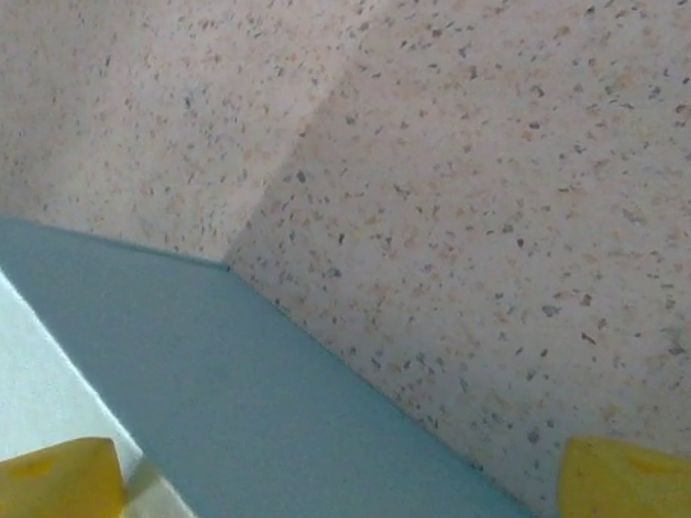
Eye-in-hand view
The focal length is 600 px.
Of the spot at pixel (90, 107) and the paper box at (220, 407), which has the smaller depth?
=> The paper box at (220, 407) sits closer.
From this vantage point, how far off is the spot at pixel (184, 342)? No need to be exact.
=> Estimated at 139 millimeters.
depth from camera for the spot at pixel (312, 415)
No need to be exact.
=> I'd say 141 millimeters.
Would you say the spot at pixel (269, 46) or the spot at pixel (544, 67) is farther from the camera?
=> The spot at pixel (269, 46) is farther.
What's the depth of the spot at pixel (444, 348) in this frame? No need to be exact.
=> Close to 180 millimeters.
